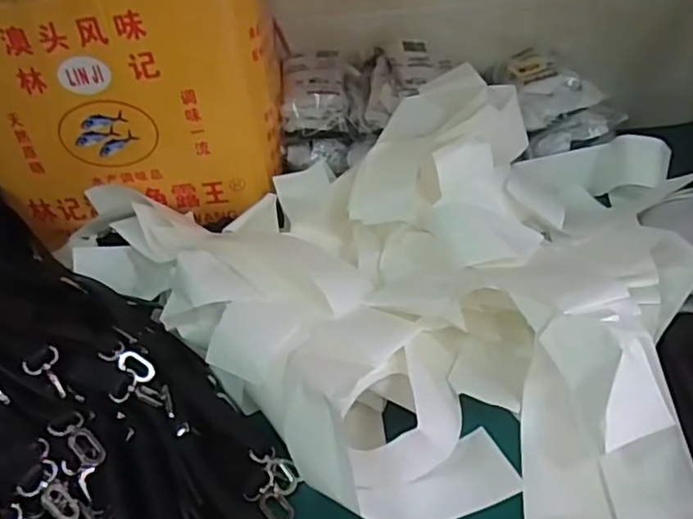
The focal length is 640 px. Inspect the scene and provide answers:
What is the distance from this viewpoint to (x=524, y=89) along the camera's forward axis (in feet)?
2.47

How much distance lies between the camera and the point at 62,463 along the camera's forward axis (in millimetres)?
435

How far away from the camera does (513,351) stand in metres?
0.55

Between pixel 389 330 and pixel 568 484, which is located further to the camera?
pixel 389 330

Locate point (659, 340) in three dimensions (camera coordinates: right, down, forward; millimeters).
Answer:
(244, 63, 499)

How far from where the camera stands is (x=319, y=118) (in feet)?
2.50

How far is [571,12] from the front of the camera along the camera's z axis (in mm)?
891

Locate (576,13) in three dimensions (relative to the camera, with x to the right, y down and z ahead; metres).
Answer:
(0.319, -0.342, 0.889)

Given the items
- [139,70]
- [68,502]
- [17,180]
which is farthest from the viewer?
[17,180]

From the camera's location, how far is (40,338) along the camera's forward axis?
48.7 centimetres

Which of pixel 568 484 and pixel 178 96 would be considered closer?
pixel 568 484

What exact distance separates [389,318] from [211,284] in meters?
0.15

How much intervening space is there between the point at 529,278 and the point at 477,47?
20.62 inches

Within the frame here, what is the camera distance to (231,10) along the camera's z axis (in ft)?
2.05

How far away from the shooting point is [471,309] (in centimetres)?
54.0

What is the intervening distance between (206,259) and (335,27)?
478mm

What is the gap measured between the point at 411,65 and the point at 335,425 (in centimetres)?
49.1

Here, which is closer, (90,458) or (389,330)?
(90,458)

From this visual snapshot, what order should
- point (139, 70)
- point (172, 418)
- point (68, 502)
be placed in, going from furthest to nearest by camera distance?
point (139, 70) > point (172, 418) > point (68, 502)

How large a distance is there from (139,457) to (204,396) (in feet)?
0.26

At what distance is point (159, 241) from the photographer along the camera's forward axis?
63.3cm

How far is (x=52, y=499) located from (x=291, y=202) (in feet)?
1.26

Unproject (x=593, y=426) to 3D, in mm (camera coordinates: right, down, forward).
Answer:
(167, 113, 434)
